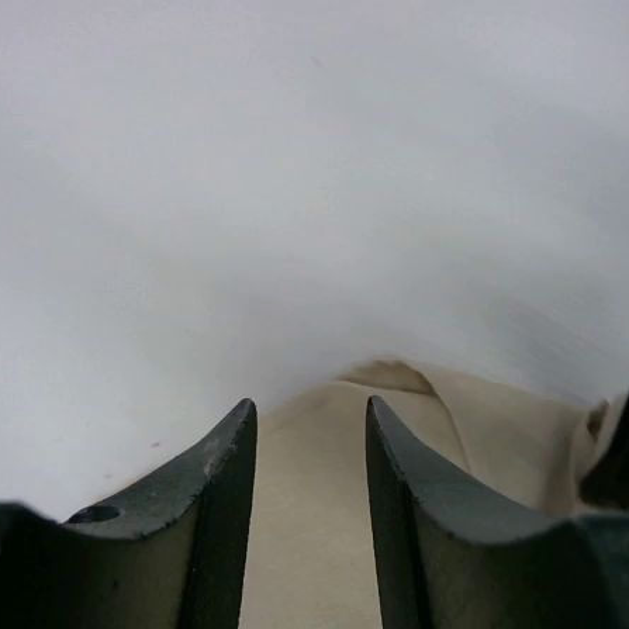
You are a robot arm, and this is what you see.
Q1. you're the gripper. is the cloth seen at (x=310, y=619) less than 7 cm from your fingertips? Answer yes or no.
A1. No.

